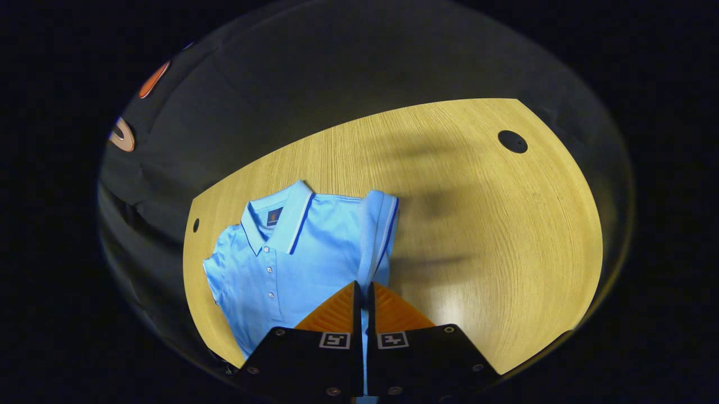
Guess how far the surface at <347, 97> is from the lens. (Unit: millimetres)
=> 234 millimetres.
checking depth order, the surface at <393, 134> or the surface at <483, 188> nearer the camera?
=> The surface at <483, 188>.
Camera distance of the surface at <457, 263> in millimetres?
=> 164 millimetres.
Please report the distance between the lens and the surface at <427, 79>. (Unit: millimetres)
=> 199 millimetres.
The surface at <427, 79> and the surface at <299, 139>: distance in millimetres?
=> 267 millimetres.
